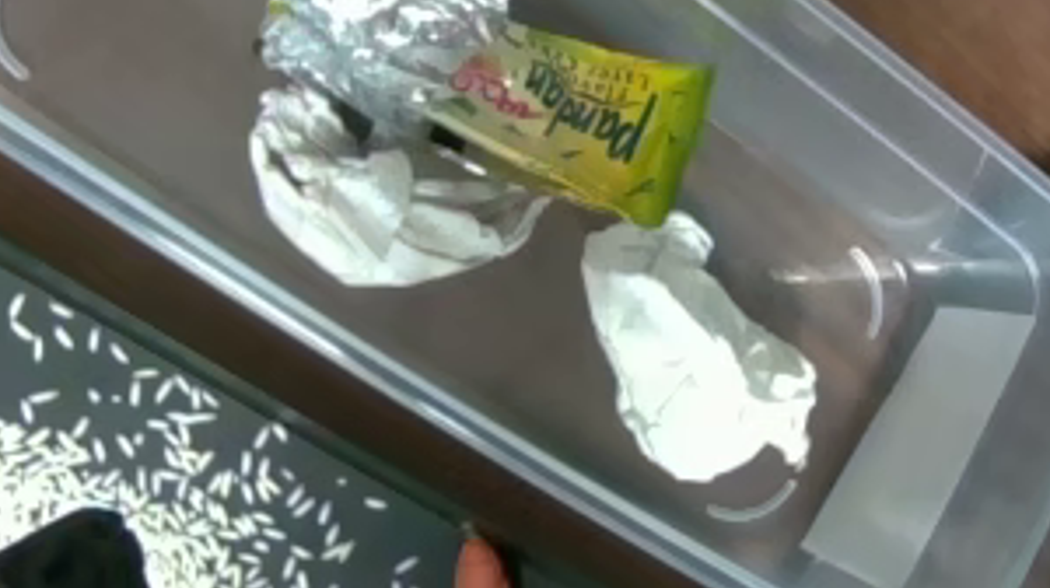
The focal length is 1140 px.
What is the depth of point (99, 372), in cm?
30.7
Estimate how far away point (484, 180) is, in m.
0.311
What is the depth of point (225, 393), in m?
0.318
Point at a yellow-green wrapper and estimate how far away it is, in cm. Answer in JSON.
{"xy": [586, 113], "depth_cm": 32.2}
